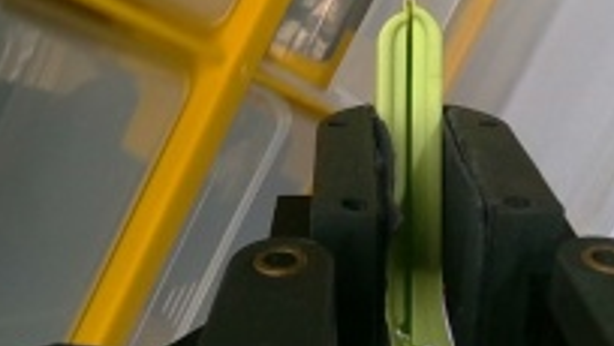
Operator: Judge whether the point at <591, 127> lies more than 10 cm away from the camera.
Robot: yes
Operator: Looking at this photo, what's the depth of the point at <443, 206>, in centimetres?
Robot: approximately 10.5 cm
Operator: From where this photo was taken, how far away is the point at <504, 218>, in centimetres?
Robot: approximately 7.9 cm
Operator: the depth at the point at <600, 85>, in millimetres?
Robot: approximately 318 mm
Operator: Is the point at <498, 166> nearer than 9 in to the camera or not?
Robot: yes
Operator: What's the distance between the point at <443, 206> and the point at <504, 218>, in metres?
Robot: approximately 0.026 m
